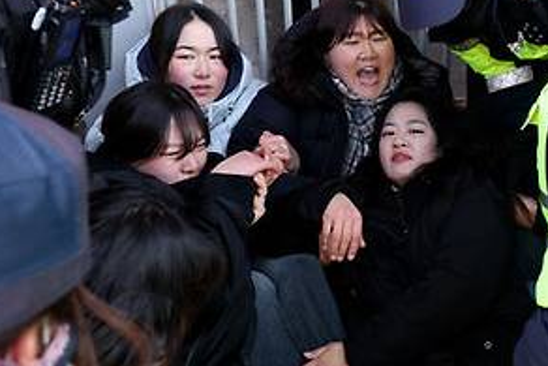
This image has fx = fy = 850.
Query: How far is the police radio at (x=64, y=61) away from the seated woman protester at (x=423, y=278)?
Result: 0.72 meters
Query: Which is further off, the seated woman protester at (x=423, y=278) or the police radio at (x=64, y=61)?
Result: the seated woman protester
